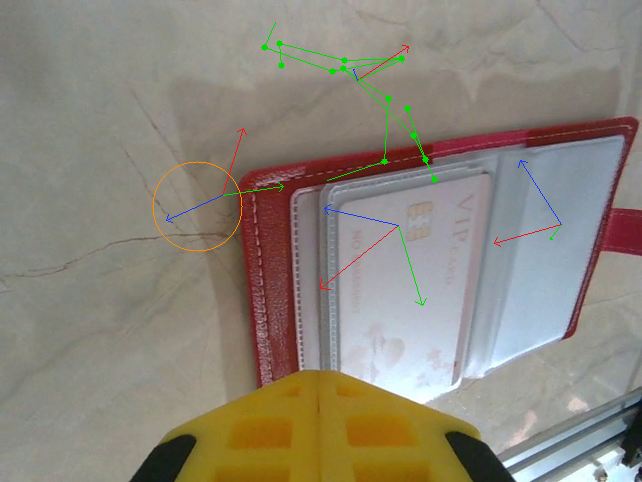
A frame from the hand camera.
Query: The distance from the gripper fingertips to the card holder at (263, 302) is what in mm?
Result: About 28 mm straight-line.
